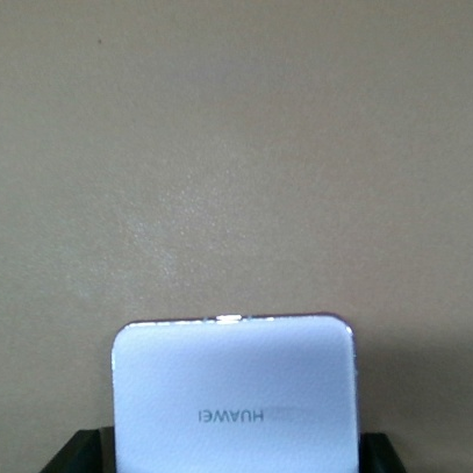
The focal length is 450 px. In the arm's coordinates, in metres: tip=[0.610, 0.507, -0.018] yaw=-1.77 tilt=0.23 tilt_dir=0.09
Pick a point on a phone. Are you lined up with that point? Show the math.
Phone: at (237, 436)
Spot straight below the gripper: (237, 444)
Offset right in the picture ≈ 0.004 m
Offset up in the picture ≈ 0.009 m
Picture right, in the arm's axes = (cos(yaw), sin(yaw)) = (cos(-1.77), sin(-1.77)) = (-0.198, -0.980)
Picture up, in the arm's axes = (-sin(yaw), cos(yaw)) = (0.980, -0.198)
Move = offset right × picture right + offset up × picture up = 0.004 × (-0.198, -0.980) + 0.009 × (0.980, -0.198) = (0.008, -0.006) m
Goal = tip + move = (0.610, 0.507) + (0.008, -0.006) = (0.618, 0.501) m
Length of the move = √(0.008² + (-0.006)²) = 0.010 m
Lined up (within 0.02 m)? 0.010 < 0.02, so yes
